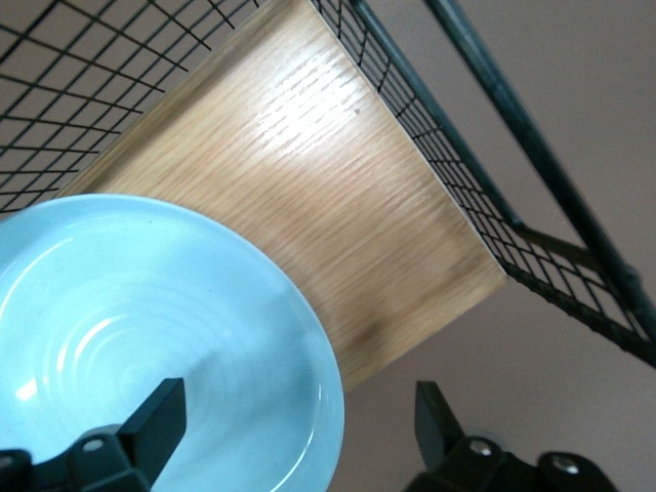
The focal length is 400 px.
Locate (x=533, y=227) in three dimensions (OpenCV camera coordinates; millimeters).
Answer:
(167, -17, 324)

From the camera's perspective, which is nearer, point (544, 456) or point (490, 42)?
point (544, 456)

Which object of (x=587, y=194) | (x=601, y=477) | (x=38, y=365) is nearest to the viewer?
(x=601, y=477)

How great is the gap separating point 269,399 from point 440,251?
100mm

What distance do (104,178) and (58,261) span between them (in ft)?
0.134

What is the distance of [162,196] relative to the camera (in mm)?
171

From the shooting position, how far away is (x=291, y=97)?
0.161 m

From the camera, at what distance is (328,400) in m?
0.170

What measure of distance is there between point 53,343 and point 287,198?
0.412 feet

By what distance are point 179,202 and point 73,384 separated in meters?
0.099

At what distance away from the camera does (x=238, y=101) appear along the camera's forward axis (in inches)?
6.39

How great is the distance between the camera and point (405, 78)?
12.0 cm

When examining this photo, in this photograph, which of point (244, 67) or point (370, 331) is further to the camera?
point (370, 331)

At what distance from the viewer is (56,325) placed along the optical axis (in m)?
0.176

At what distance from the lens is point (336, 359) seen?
18.4 centimetres

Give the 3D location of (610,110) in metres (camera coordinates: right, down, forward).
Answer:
(0.217, -0.107, 0.304)

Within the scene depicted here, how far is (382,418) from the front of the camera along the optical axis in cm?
36.3
